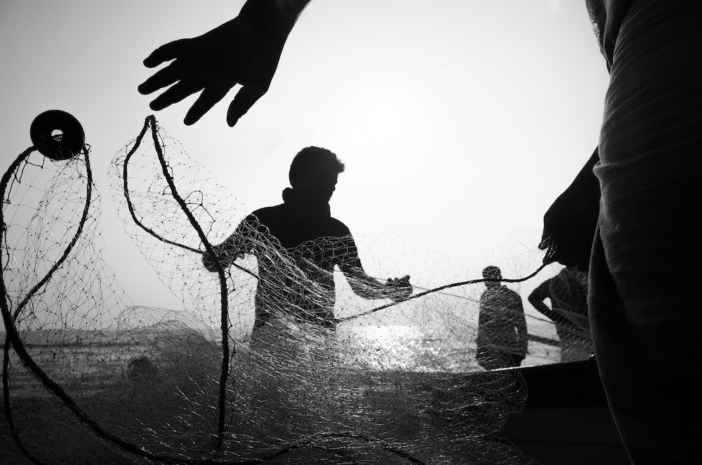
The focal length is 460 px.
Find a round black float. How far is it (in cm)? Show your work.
Pixel: (57, 135)
Edges: (31, 122), (82, 147)
Size in pixels = √((82 − 31)² + (147 − 122)²) = 57 px
Real size ≈ 14.0 cm
Distance = focal length × real size ÷ size in pixels = 460 × 14.0 ÷ 57 = 113.0 cm
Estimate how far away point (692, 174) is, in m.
0.579
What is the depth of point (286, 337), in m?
1.436
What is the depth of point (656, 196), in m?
0.598
